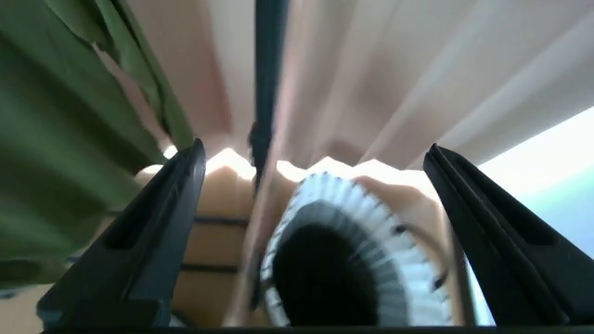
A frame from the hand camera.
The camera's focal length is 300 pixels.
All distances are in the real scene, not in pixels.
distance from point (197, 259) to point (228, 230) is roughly 12.3 cm
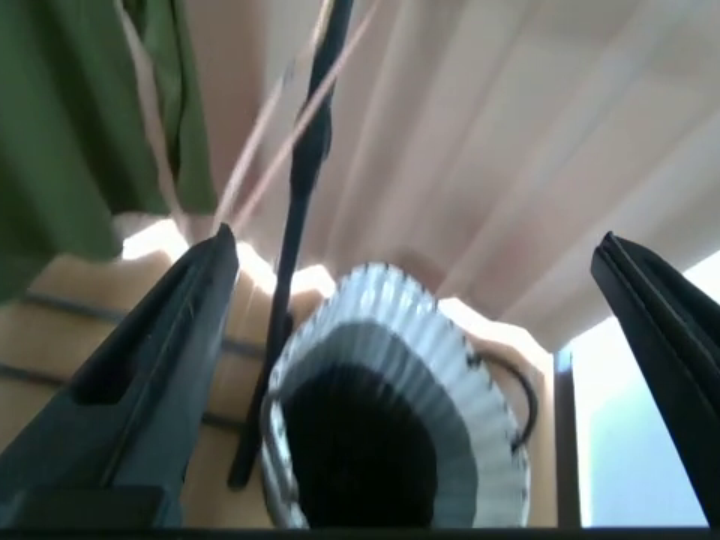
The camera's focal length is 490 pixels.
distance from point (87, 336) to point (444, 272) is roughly 67.4 cm
